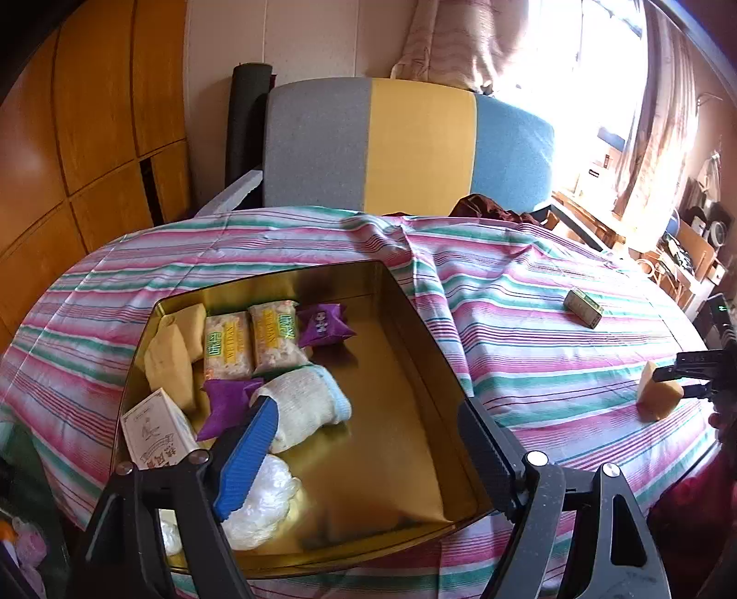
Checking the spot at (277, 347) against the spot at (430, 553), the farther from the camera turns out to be the spot at (277, 347).
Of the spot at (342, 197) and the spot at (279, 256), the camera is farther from the spot at (342, 197).
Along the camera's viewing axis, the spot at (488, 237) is 46.8 cm out.
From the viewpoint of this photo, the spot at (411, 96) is 73.5 cm away.
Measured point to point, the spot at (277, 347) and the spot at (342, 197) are 81.8 cm apart.
